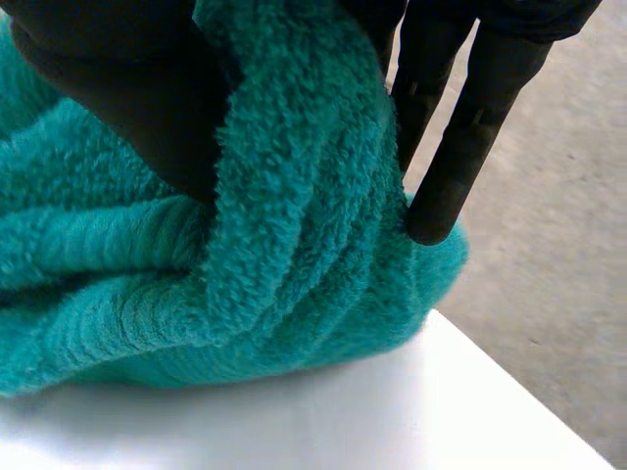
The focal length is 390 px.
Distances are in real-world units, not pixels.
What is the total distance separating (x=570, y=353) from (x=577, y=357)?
16 millimetres

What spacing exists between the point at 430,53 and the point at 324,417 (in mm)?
139

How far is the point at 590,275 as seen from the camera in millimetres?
584

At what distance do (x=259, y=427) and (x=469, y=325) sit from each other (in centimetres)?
50.8

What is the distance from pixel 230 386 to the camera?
161 millimetres

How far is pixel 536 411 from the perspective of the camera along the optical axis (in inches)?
7.14

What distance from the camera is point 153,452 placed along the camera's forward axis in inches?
4.81

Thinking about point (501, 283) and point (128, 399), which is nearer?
point (128, 399)

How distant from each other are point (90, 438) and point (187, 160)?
0.10 metres

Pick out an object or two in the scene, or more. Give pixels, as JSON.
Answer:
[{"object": "thick green towel", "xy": [246, 275]}]

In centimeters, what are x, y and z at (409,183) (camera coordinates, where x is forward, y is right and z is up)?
(51.3, 13.1, 6.4)

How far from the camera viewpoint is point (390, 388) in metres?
0.18

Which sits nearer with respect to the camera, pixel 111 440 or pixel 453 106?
pixel 111 440

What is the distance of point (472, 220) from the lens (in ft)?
1.76

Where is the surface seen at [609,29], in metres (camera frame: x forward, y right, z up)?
(0.501, 0.392, 0.265)

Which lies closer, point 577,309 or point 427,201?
point 427,201

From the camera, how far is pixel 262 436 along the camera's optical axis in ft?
0.45

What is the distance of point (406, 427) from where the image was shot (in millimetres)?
156
